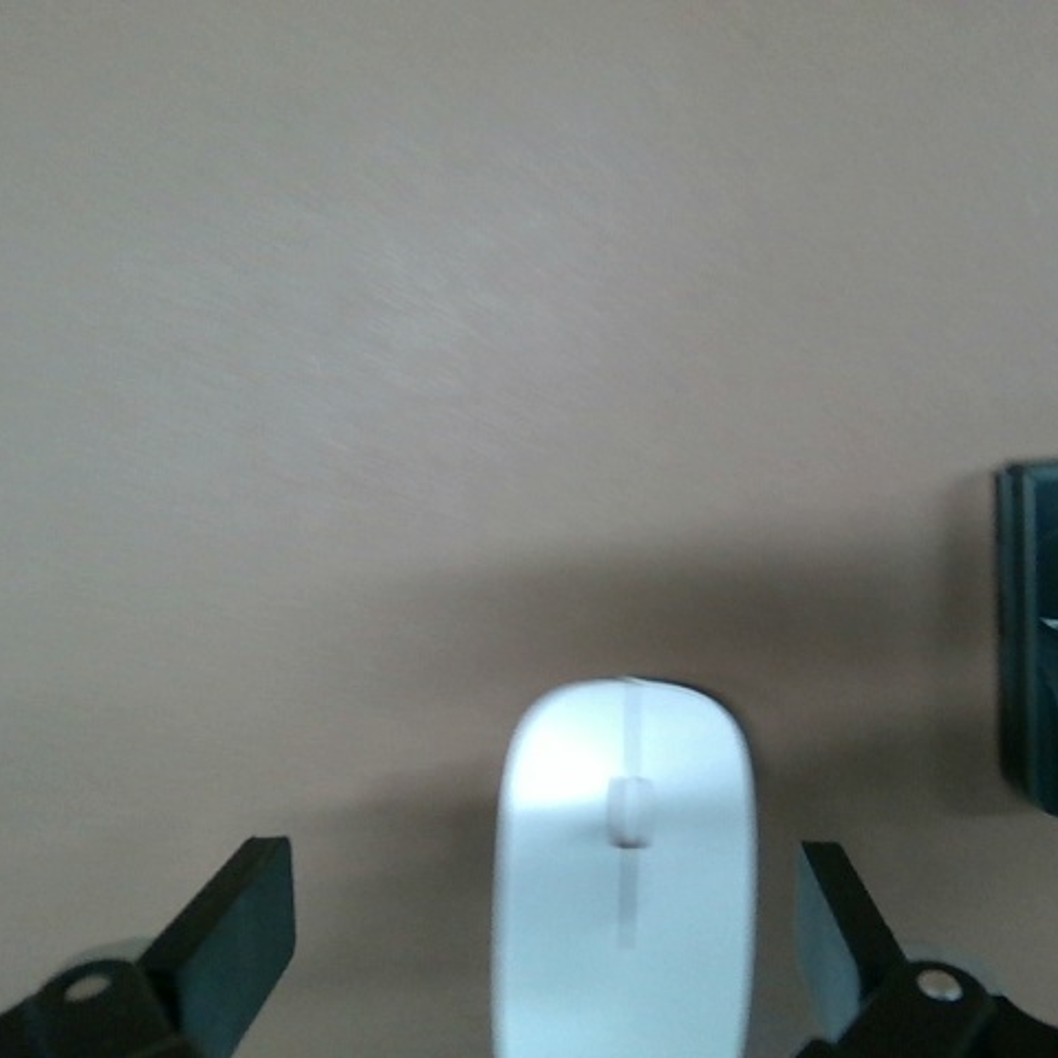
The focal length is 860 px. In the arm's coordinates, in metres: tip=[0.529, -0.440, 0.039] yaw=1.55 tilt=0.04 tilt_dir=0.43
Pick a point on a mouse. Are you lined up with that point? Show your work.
Mouse: at (624, 827)
Where the gripper would land: (553, 788)
Gap right in the image ≈ 0.017 m
Gap up in the image ≈ -0.009 m
Image right, in the arm's axes = (cos(yaw), sin(yaw)) = (cos(1.55), sin(1.55)) = (0.021, 1.000)
Image up, in the arm's axes = (-sin(yaw), cos(yaw)) = (-1.000, 0.021)
Move = gap right × image right + gap up × image up = 0.017 × (0.021, 1.000) + (-0.009) × (-1.000, 0.021) = (0.009, 0.017) m
New position = tip + move = (0.529, -0.440) + (0.009, 0.017) = (0.538, -0.423) m
Length of the move = √(0.009² + 0.017²) = 0.019 m
Lined up (within 0.02 m)? 0.019 < 0.02, so yes
